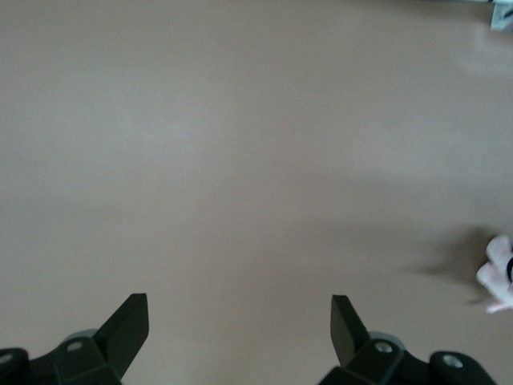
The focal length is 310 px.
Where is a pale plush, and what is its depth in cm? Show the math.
Location: (498, 273)
Edges: (494, 237), (494, 312)
Apparent span = 312 − 237 = 75 px
Physical span ≈ 14.6 cm
Depth = focal length × physical span ÷ apparent span = 310 × 14.6 ÷ 75 = 60.3 cm
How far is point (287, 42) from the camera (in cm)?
54.6
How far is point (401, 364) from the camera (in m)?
0.101
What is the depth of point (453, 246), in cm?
59.2
